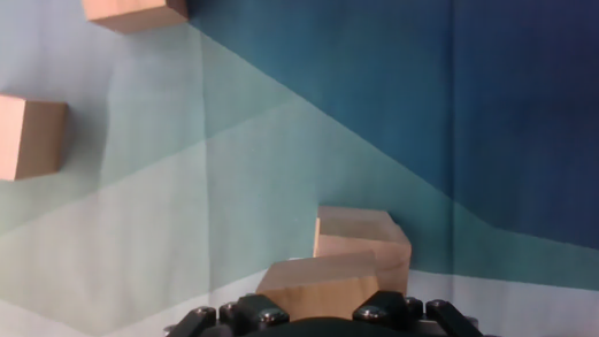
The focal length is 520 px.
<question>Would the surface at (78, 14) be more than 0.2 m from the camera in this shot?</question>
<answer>yes</answer>
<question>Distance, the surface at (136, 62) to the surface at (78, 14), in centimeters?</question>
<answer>6.0 cm</answer>
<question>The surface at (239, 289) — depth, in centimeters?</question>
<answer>44.7 cm</answer>
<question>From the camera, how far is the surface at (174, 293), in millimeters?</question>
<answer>452 mm</answer>
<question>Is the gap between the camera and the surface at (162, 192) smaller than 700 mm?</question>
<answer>yes</answer>
